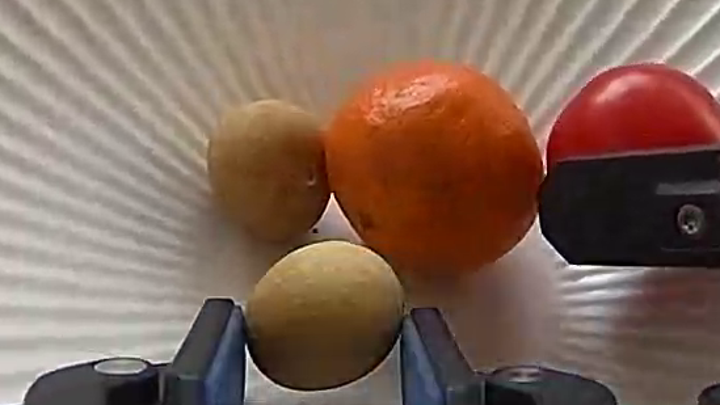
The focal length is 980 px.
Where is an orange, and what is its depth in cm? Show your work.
Pixel: (433, 155)
Endpoints: (370, 77), (501, 256)
Size in the image = sqrt((501 - 370)^2 + (256 - 77)^2) = 222 px
True size ≈ 4.2 cm
Depth = focal length * true size / size in the image = 980 * 4.2 / 222 = 18.5 cm
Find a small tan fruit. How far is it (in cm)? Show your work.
Pixel: (324, 308)
Endpoints: (316, 243), (334, 387)
Size in the image = sqrt((334 - 316)^2 + (387 - 243)^2) = 145 px
True size ≈ 2.3 cm
Depth = focal length * true size / size in the image = 980 * 2.3 / 145 = 15.5 cm
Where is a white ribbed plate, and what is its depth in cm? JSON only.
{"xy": [11, 220], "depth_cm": 17.7}
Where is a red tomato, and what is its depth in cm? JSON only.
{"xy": [638, 108], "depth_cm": 16.2}
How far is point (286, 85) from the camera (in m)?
0.225
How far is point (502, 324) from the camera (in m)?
0.189
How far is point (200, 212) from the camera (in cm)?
20.2
